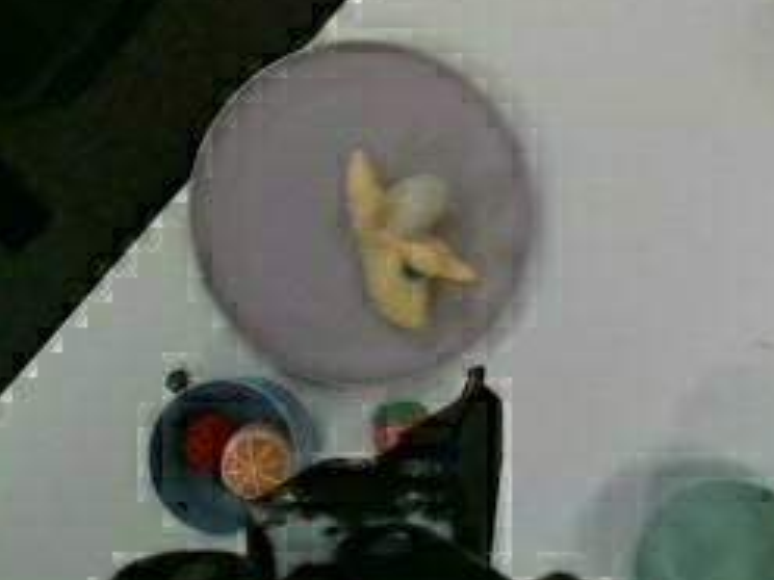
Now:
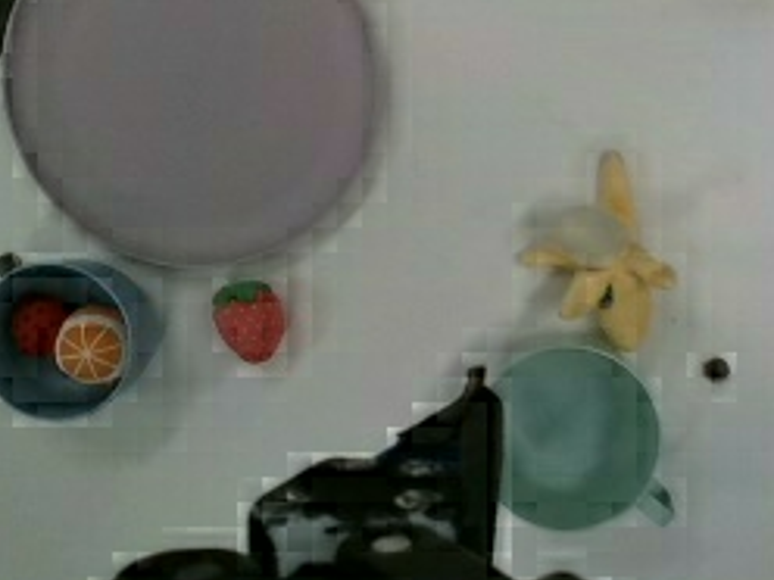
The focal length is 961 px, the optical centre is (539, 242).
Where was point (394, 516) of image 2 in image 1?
on the gripper
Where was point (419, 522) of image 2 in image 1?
on the gripper
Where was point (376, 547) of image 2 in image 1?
on the gripper
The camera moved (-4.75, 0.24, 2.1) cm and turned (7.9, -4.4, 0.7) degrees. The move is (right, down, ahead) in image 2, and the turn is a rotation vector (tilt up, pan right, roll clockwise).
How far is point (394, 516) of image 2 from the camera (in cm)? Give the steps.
In image 1: it moves with the camera, so can't triangulate
Depth ≈ 11.2 cm
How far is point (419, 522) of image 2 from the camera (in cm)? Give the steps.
In image 1: it moves with the camera, so can't triangulate
Depth ≈ 10.7 cm
